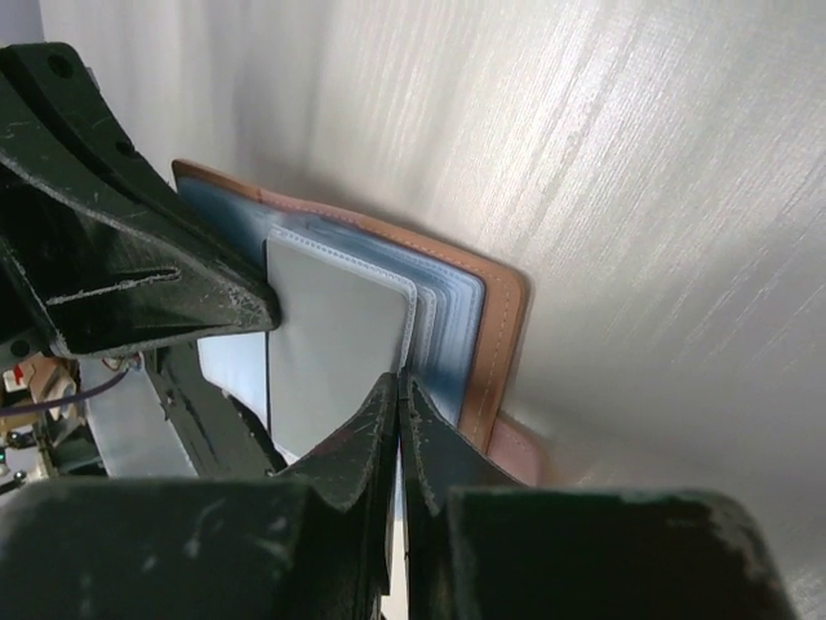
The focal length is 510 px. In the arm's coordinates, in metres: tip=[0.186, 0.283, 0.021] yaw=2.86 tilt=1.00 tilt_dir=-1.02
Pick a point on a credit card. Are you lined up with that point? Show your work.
Credit card: at (338, 341)
Spot straight below the gripper: (428, 373)
Offset right in the image ≈ -0.022 m
Offset up in the image ≈ 0.009 m
Image right, in the arm's axes = (cos(yaw), sin(yaw)) = (cos(2.86), sin(2.86)) = (-0.961, 0.278)
Image up, in the arm's axes = (-sin(yaw), cos(yaw)) = (-0.278, -0.961)
Move = offset right * image right + offset up * image up = -0.022 * (-0.961, 0.278) + 0.009 * (-0.278, -0.961) = (0.019, -0.015) m
Target = tip + move = (0.186, 0.283) + (0.019, -0.015) = (0.205, 0.268) m
Distance to move = sqrt(0.019^2 + (-0.015)^2) = 0.024 m
Lined up (within 0.02 m)? 0.024 >= 0.02, so no
